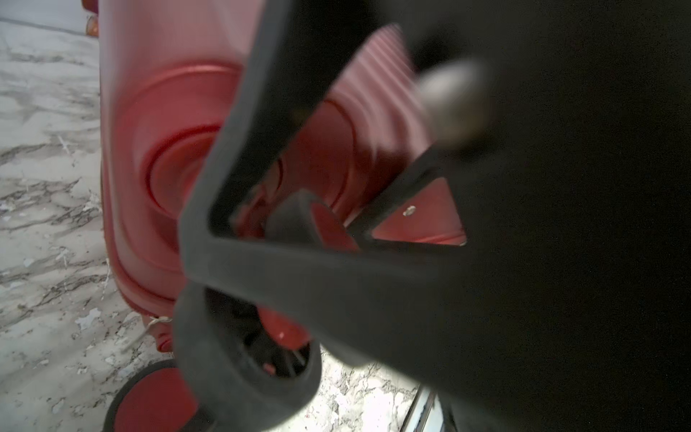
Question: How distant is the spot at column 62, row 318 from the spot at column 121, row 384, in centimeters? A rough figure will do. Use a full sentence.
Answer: The distance of the spot at column 121, row 384 from the spot at column 62, row 318 is about 7 cm.

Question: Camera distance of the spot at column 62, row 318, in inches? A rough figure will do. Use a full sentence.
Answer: The distance between the lens and the spot at column 62, row 318 is 8 in.

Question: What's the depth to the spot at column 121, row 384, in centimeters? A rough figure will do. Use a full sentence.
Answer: The camera sees the spot at column 121, row 384 at a depth of 19 cm.

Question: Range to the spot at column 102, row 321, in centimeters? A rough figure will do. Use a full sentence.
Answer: In camera coordinates, the spot at column 102, row 321 has a depth of 21 cm.

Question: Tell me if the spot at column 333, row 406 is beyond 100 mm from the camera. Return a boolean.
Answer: true

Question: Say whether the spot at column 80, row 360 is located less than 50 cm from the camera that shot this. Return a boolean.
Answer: true

